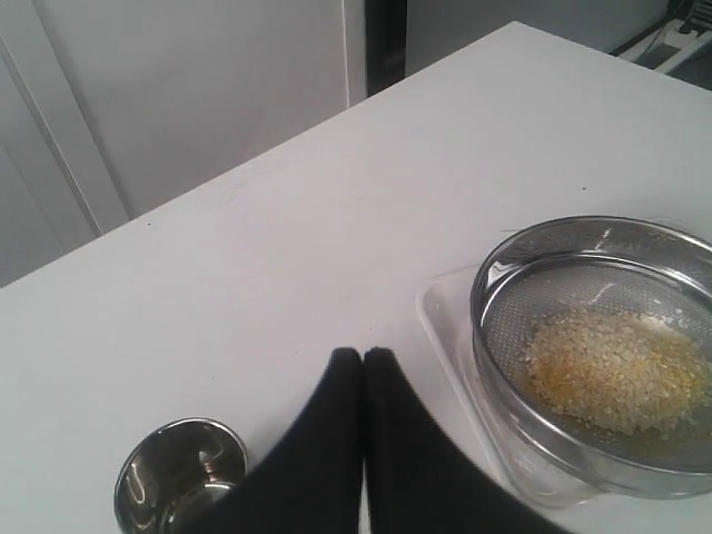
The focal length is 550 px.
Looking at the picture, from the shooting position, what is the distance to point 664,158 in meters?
0.54

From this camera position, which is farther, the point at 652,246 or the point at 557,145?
the point at 557,145

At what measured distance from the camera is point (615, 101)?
615 millimetres

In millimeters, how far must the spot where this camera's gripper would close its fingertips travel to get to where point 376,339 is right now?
296

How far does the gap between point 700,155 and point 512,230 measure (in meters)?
0.22

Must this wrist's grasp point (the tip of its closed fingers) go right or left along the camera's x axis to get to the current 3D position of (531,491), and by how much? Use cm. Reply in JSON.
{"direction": "right", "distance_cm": 10.4}

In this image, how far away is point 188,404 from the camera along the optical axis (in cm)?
38.6

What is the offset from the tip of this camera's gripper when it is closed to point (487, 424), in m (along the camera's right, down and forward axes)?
(0.085, 0.087, 0.239)

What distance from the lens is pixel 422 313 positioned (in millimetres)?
424

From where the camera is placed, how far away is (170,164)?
104.1cm

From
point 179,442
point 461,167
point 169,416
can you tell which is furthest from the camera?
point 461,167

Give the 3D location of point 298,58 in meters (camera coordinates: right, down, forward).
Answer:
(-0.112, -0.373, 1.113)

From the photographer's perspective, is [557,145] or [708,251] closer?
[708,251]

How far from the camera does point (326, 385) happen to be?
0.318ft

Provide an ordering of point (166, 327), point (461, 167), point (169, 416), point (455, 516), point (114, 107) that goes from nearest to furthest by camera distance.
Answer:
point (455, 516) < point (169, 416) < point (166, 327) < point (461, 167) < point (114, 107)

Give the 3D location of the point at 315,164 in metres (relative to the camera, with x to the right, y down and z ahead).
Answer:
(-0.040, -0.081, 0.568)

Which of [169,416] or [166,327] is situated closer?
[169,416]

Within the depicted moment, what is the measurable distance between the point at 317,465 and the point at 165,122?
1.01 metres

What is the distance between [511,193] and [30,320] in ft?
1.41

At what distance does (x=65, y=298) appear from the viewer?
18.12 inches

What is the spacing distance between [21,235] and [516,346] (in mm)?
856

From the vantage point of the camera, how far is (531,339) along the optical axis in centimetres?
39.7

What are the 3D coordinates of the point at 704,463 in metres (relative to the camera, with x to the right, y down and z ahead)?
(0.207, 0.131, 0.326)

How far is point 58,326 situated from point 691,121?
635mm

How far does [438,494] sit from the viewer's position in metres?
0.07

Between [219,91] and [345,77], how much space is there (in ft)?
1.06

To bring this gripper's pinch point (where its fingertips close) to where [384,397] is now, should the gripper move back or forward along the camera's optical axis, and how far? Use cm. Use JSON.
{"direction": "back", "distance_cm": 2.7}
